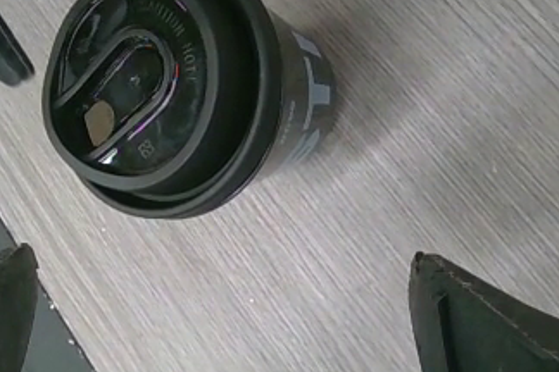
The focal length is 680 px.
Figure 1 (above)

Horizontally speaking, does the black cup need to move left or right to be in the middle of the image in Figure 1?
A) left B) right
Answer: B) right
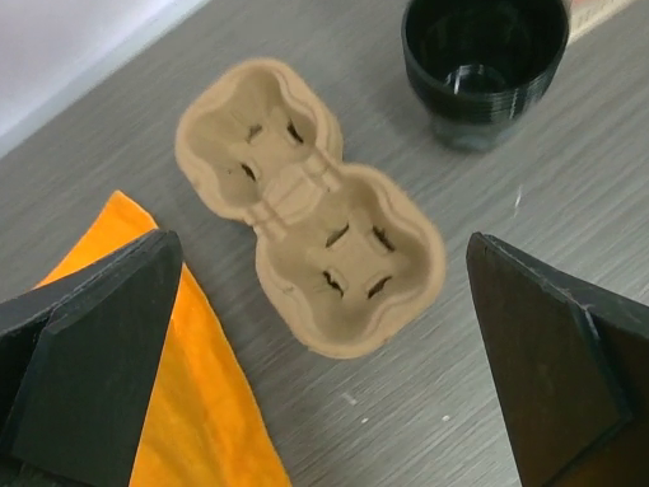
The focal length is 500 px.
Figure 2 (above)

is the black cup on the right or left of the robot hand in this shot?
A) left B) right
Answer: B) right
